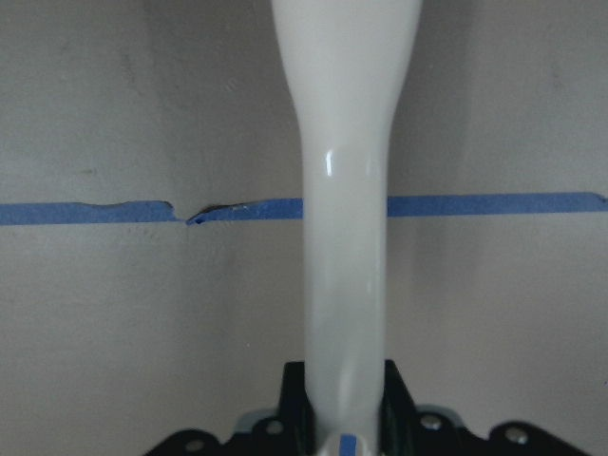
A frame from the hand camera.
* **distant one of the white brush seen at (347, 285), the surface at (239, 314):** surface at (239, 314)
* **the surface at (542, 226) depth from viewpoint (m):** 0.20
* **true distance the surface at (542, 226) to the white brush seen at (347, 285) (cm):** 12
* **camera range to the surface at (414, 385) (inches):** 10
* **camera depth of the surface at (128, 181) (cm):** 18
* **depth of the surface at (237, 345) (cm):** 23
